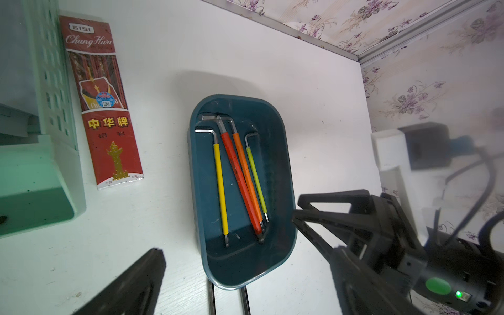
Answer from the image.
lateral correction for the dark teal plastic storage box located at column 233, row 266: left
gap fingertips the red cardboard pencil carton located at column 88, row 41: 29.2 cm
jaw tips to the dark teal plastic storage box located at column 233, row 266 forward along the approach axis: 10.5 cm
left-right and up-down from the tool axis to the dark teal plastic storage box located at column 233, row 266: left 2.2 cm, down 17.3 cm
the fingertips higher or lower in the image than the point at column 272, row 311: higher
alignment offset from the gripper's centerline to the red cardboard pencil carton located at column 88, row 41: left 19.5 cm, up 10.7 cm
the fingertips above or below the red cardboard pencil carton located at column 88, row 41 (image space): below
